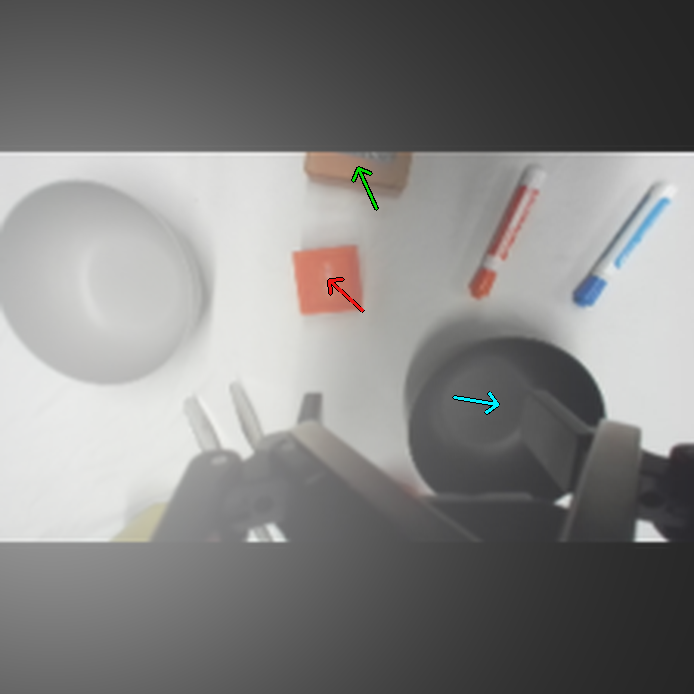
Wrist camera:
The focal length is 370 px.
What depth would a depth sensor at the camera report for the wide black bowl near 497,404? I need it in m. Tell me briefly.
That's 0.394 m.

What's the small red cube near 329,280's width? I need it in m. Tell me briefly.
0.059 m, roughly.

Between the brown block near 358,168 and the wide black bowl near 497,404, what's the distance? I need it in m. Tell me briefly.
Around 0.269 m, point to point.

